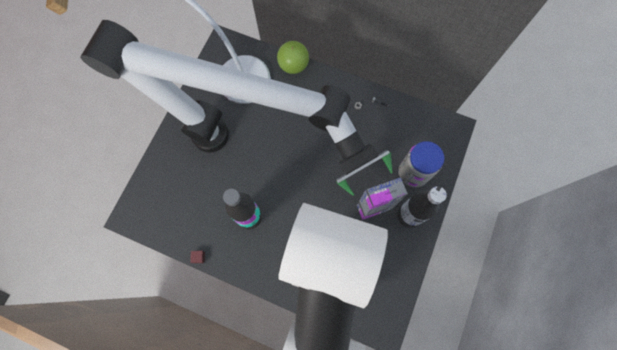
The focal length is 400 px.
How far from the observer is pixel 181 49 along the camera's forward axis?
183.4cm

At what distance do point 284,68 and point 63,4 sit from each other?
49.5 centimetres

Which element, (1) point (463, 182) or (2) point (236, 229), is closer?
(2) point (236, 229)

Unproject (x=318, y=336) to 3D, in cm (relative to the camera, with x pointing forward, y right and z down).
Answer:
(51.1, 1.3, 20.6)

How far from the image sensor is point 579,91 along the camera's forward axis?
1755 mm

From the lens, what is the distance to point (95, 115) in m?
1.75

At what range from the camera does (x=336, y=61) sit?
1451mm

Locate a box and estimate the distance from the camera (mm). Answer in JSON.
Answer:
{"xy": [381, 198], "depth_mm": 812}

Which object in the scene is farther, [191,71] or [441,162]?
[441,162]

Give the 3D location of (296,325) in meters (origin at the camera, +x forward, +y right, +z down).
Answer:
(0.542, -0.016, 0.204)

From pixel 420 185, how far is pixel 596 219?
44.1 cm

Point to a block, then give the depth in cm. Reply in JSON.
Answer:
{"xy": [197, 257], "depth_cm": 92.5}

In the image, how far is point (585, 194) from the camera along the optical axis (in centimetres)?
107.0

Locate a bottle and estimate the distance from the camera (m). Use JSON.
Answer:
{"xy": [420, 207], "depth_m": 0.809}

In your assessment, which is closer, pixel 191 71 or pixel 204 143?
pixel 191 71

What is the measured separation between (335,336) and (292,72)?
71.4cm

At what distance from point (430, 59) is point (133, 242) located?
129.6 centimetres

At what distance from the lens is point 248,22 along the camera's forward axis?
1.87m

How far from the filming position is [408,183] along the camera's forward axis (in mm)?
970

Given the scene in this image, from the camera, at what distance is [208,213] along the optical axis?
0.98 meters
